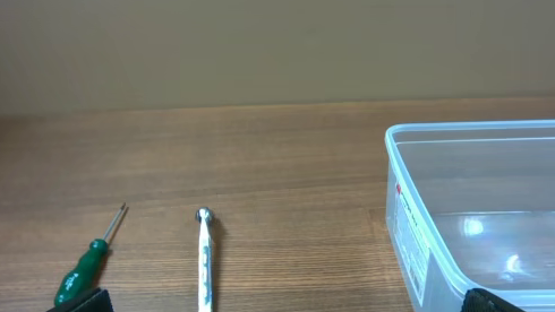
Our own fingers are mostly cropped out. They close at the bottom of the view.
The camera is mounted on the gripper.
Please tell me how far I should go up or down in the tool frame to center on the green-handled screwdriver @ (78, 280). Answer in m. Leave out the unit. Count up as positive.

-0.135

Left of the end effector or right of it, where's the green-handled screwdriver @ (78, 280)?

left

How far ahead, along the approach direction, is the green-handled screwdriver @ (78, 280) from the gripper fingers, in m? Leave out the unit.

0.157

